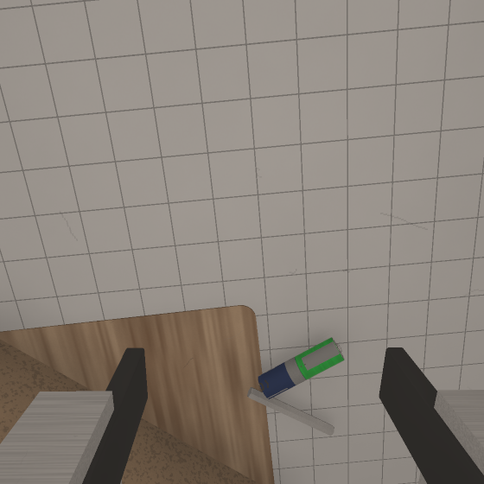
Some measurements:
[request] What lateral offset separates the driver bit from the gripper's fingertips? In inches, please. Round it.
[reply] Right by 1 inch.
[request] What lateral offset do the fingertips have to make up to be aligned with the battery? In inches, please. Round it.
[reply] Right by 1 inch.
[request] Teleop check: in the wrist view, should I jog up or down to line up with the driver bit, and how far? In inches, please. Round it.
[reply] Down by 4 inches.
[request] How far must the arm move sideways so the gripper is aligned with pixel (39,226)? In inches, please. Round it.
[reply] Left by 4 inches.
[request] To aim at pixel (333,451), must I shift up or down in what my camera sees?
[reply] Down.
